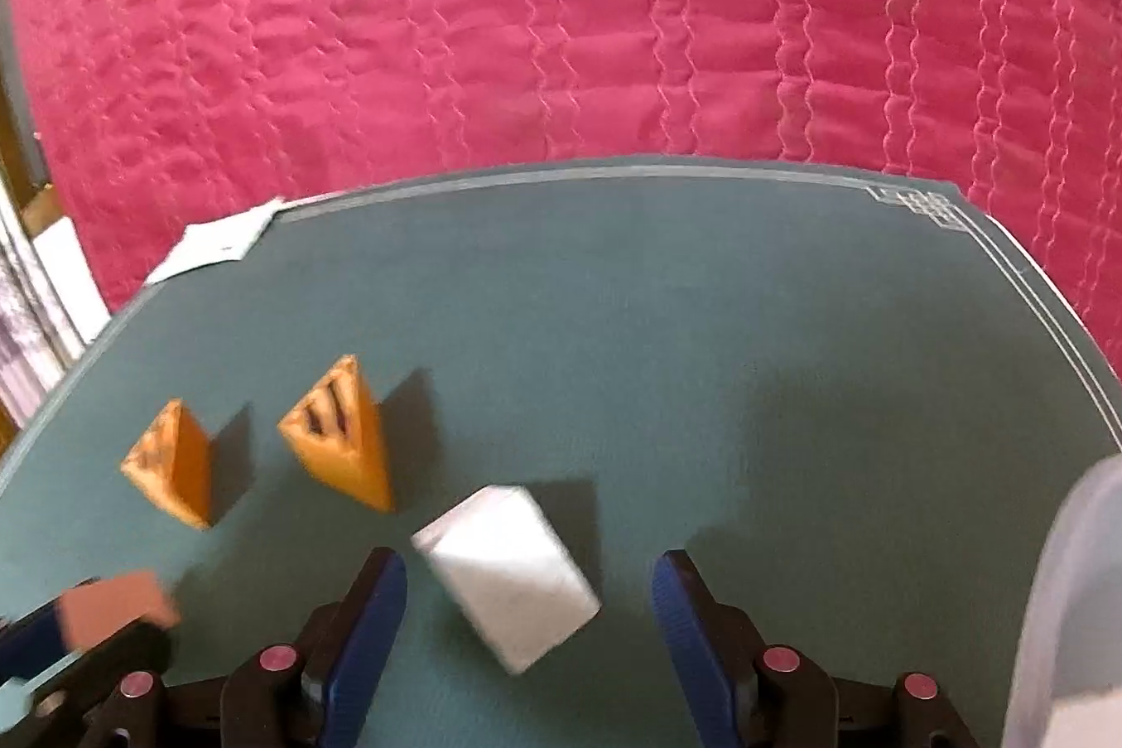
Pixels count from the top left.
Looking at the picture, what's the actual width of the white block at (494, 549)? Somewhere near 1.2 in.
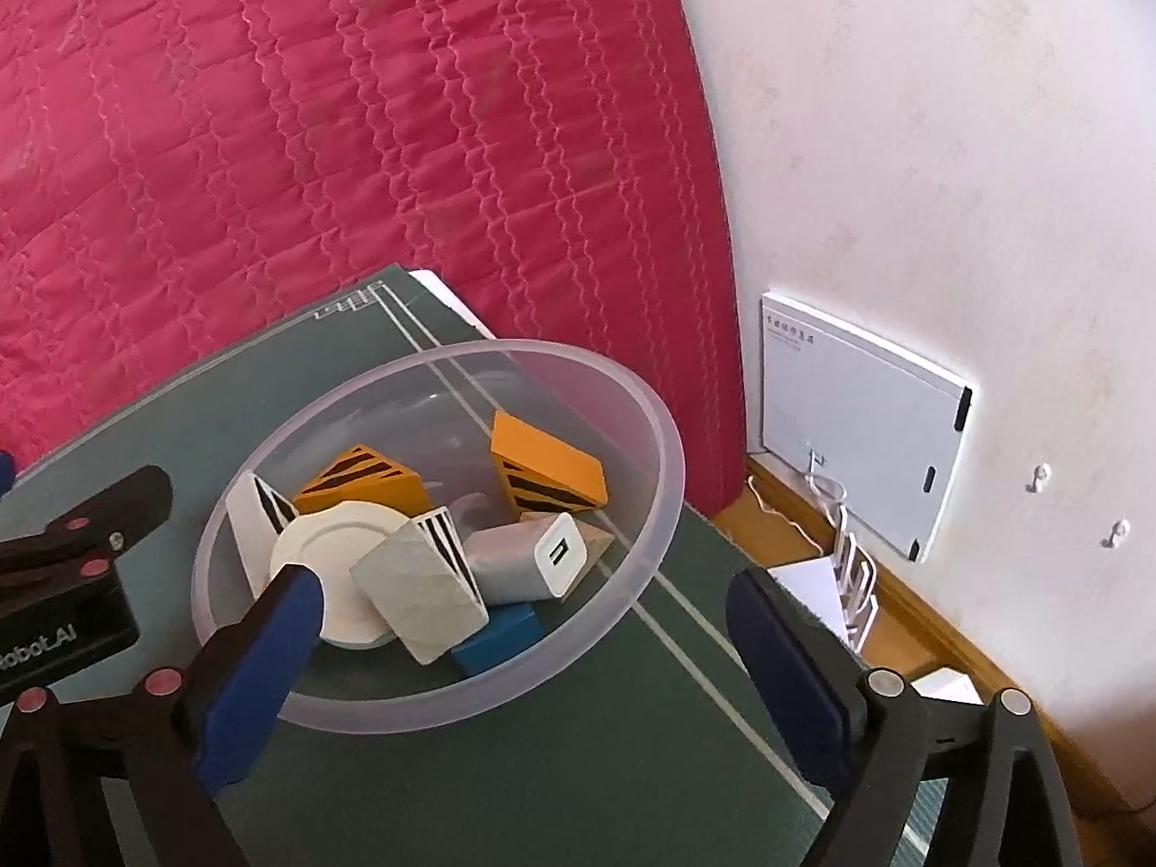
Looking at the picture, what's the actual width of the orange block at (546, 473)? Somewhere near 1.4 in.
